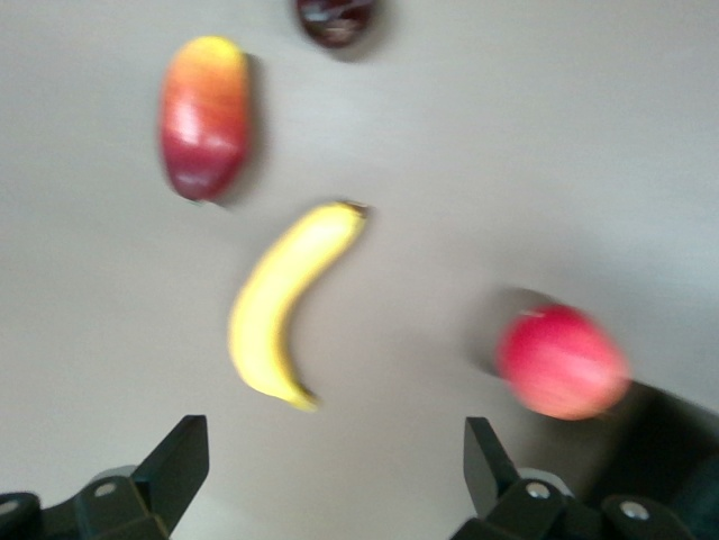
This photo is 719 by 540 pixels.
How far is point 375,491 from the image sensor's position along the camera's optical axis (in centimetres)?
41.0

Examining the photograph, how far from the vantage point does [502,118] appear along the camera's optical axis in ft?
1.054

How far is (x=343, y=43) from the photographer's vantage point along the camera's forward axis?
29.8 centimetres

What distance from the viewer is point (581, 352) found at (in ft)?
0.921

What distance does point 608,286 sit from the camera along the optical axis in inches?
13.06

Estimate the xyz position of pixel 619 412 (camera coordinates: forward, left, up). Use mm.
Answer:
(351, -209, -112)

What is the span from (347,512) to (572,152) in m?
0.376

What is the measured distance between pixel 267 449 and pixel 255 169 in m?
0.265

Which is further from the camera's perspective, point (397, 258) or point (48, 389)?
point (48, 389)

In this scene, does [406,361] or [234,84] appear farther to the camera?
[406,361]

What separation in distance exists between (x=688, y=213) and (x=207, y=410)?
17.38 inches

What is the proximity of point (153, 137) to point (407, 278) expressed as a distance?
0.823 ft

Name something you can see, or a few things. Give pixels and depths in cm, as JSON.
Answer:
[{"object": "whole banana", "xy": [287, 305], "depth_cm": 36.3}]

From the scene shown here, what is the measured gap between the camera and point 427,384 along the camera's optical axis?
37.7 centimetres

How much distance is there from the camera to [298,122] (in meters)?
0.350

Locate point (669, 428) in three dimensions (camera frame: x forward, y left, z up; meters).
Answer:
(0.305, -0.216, -0.108)

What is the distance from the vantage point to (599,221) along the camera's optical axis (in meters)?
0.323

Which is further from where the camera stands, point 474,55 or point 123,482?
point 474,55
